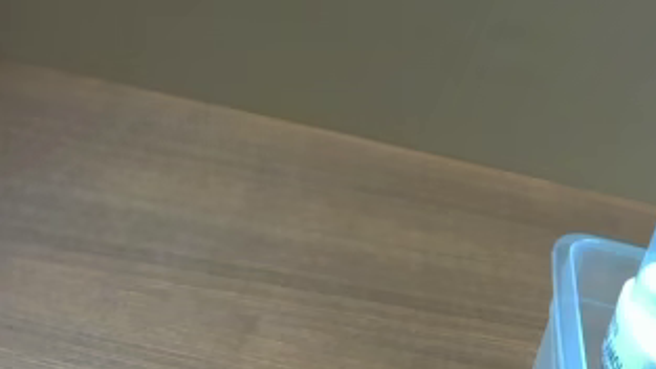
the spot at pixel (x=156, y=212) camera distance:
46.6cm
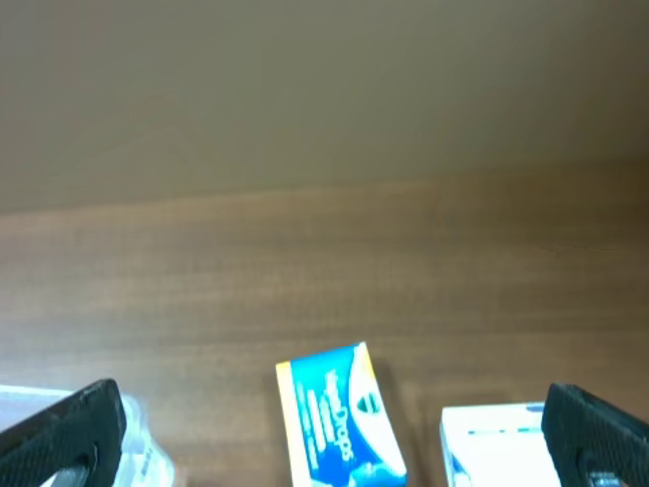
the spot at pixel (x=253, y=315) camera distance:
45.0cm
